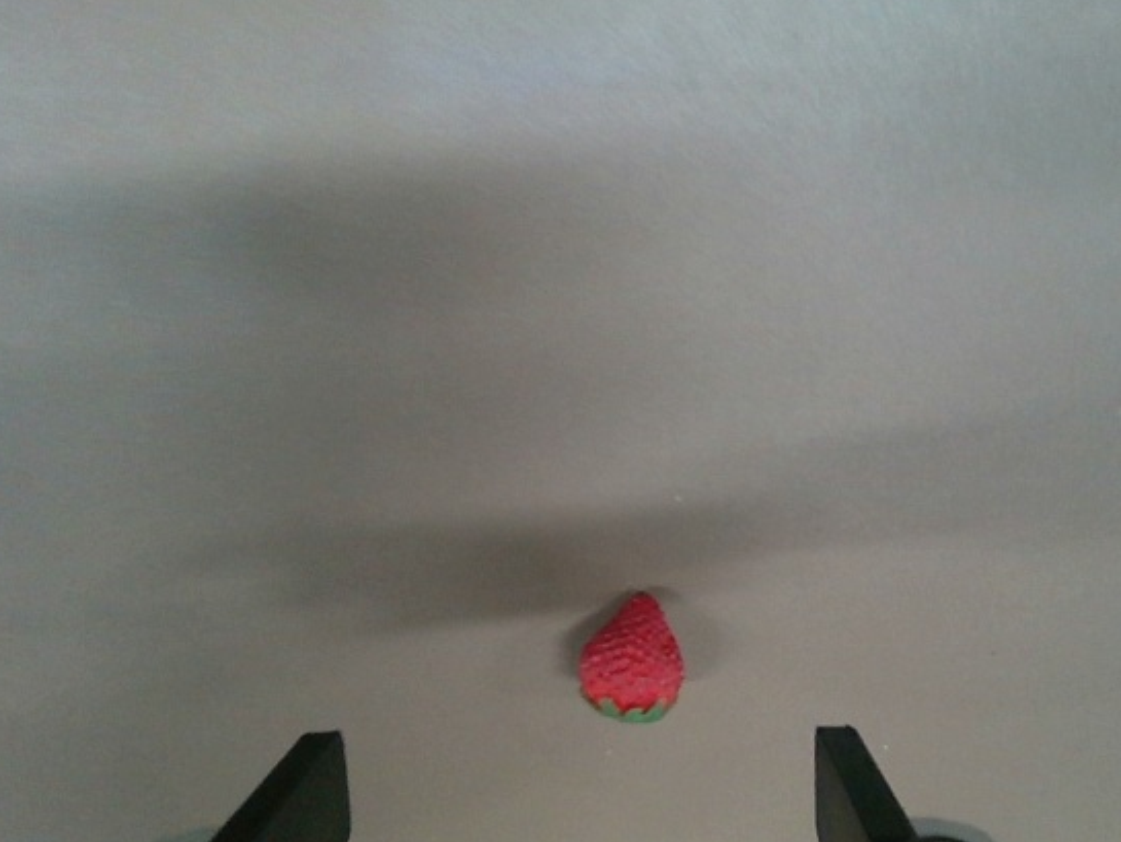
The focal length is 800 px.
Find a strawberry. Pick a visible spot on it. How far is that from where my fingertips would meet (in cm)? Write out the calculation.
Where the fingertips would meet: at (582, 740), depth ≈ 16.4 cm
Strawberry: at (630, 659), depth ≈ 23.8 cm
Ahead = object depth - fingertip depth = 23.8 - 16.4 = 7.4 cm
Right of the fingertips ≈ 1.0 cm
Down from the fingertips ≈ 0.3 cm
Total distance = sqrt(ahead^2 + right^2 + down^2) = sqrt(7.4^2 + 1.0^2 + 0.3^2) = 7.5 cm
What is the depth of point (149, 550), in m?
0.232
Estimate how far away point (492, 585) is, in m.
0.246
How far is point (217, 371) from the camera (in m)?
0.212
